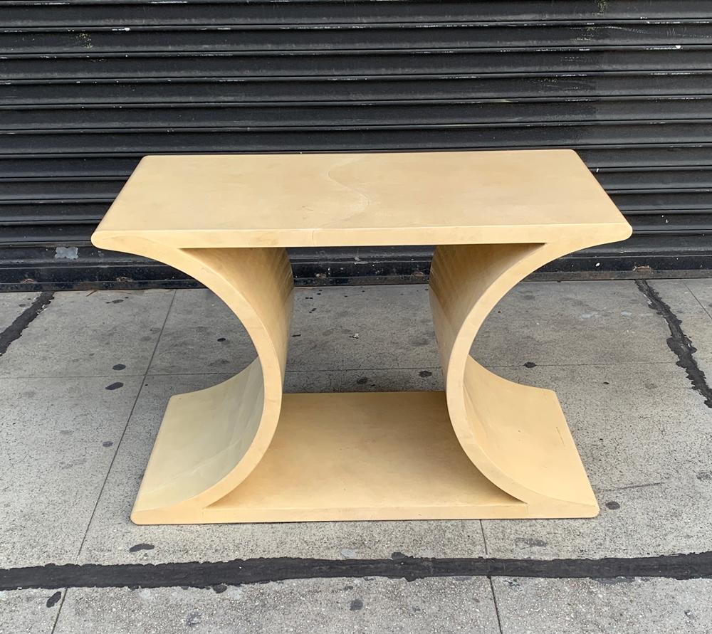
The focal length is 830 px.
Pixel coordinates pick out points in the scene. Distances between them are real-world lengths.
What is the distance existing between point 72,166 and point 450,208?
2.59 metres

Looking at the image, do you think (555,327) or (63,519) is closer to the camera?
(63,519)

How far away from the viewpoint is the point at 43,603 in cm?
246

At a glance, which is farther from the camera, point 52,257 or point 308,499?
point 52,257

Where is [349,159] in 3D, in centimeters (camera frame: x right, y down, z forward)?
(-3, -59, 308)

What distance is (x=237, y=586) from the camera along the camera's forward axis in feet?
8.24

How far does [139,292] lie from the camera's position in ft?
14.7

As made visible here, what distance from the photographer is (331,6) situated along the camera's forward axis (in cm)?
401

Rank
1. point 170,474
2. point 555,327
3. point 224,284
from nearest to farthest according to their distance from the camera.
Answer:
1. point 224,284
2. point 170,474
3. point 555,327

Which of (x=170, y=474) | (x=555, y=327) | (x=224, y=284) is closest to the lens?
(x=224, y=284)

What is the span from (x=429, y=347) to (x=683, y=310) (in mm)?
1344

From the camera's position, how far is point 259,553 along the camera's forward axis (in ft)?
8.67

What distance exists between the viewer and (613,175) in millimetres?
4398

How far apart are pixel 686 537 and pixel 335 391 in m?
1.48

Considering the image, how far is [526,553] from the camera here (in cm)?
262

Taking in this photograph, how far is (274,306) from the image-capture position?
2822 mm

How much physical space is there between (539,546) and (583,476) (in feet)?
1.17

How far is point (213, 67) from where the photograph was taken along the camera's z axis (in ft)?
13.5

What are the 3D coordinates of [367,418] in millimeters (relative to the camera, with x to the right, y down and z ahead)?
(42, 387, 3164)

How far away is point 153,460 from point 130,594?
603mm

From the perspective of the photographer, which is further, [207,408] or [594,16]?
[594,16]

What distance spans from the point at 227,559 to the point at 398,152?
243 cm

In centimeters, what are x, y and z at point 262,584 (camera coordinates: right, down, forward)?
(-29, 82, 252)
